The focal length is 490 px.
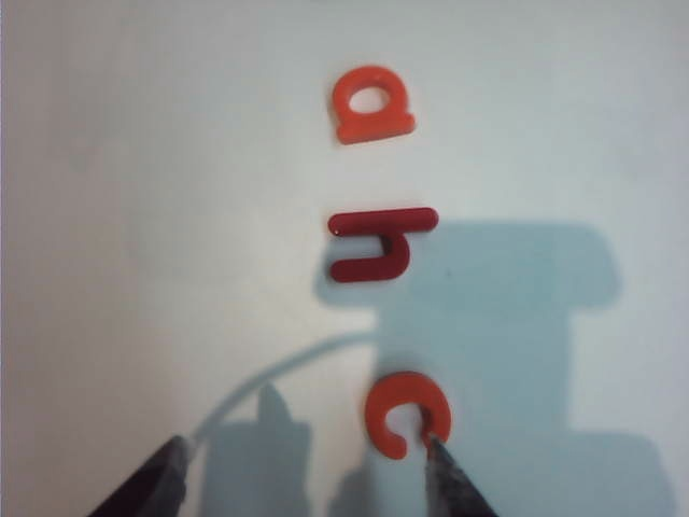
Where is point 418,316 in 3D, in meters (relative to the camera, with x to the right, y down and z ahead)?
(0.020, 0.017, 0.142)

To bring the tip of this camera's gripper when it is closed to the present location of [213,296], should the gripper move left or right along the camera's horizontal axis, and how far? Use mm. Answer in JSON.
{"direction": "left", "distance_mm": 33}

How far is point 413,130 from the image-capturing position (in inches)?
5.77

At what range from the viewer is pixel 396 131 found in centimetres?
14.5

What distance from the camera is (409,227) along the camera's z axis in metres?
0.14

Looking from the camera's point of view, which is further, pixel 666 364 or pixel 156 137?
pixel 156 137

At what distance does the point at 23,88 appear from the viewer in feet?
0.53

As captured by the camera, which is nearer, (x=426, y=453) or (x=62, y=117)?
(x=426, y=453)

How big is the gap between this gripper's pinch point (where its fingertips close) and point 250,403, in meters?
0.05

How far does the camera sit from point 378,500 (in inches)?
5.48

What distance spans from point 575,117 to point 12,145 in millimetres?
177

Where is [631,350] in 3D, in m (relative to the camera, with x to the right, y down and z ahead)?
(0.077, 0.026, 0.135)

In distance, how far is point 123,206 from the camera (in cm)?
15.5

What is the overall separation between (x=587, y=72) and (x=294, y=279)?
10.5 centimetres

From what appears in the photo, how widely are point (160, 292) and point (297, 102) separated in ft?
0.24

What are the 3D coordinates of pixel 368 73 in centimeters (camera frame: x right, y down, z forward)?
(0.5, -5.5, 14.6)

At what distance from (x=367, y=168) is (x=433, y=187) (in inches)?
0.81

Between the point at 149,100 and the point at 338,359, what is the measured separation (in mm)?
101

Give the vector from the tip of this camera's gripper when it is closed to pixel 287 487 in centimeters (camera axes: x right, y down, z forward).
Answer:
(-0.9, 3.0, 4.7)

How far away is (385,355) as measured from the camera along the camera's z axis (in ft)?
0.47

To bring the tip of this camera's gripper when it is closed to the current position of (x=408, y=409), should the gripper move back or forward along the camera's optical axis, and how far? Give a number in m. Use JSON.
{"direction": "forward", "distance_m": 0.044}

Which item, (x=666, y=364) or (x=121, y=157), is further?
(x=121, y=157)

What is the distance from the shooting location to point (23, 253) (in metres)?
0.16

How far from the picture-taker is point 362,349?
0.469 feet

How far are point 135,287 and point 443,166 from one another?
3.98 inches
